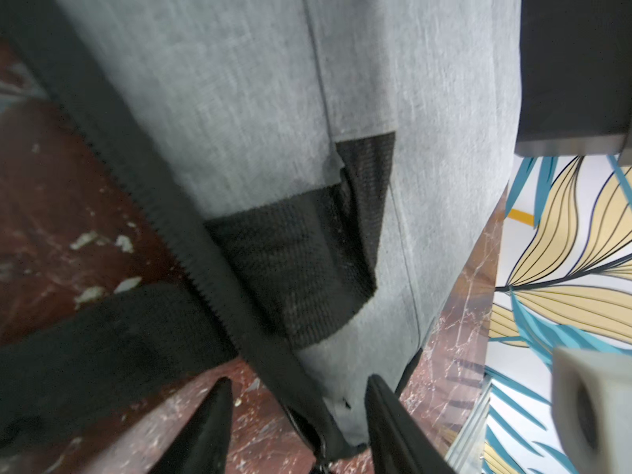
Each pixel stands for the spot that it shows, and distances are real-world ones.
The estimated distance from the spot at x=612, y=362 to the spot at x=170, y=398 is 13.8 centimeters.
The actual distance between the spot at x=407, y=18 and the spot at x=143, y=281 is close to 12.6 centimeters.
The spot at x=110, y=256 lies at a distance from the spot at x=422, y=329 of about 16.0 centimeters.
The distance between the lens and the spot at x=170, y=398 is 9.5 centimeters.
